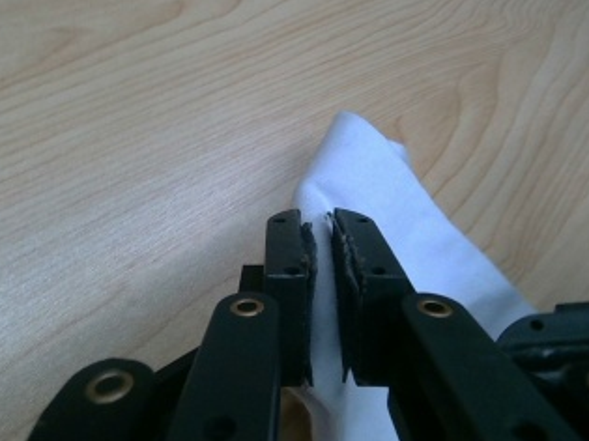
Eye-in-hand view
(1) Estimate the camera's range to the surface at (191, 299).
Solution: I'd say 11.8 centimetres.
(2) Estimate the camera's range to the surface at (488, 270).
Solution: I'd say 15.4 centimetres.
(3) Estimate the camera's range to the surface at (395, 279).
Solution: I'd say 7.4 centimetres.
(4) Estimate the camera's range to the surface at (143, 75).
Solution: I'd say 14.9 centimetres.
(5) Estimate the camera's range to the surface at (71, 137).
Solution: I'd say 12.8 centimetres.
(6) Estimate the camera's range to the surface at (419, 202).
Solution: I'd say 13.8 centimetres.
